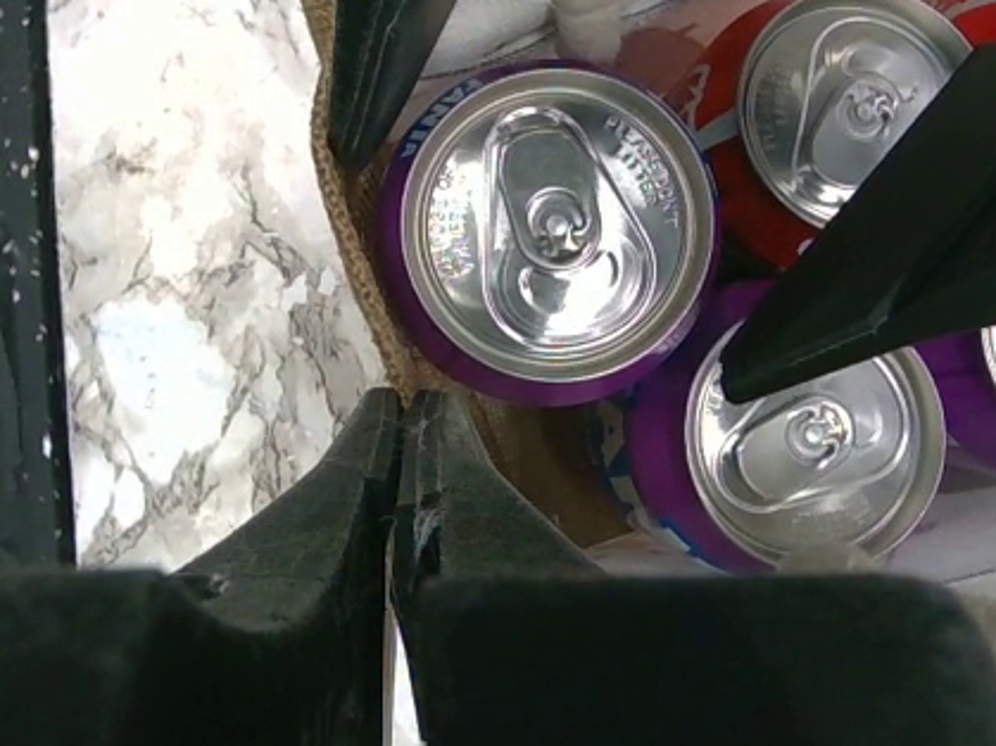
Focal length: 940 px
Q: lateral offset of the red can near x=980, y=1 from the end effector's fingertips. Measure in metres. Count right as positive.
+0.125
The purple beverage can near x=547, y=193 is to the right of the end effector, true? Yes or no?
yes
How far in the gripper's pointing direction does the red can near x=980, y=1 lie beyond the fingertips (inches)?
3.8
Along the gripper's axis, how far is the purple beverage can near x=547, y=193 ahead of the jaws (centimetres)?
2.9
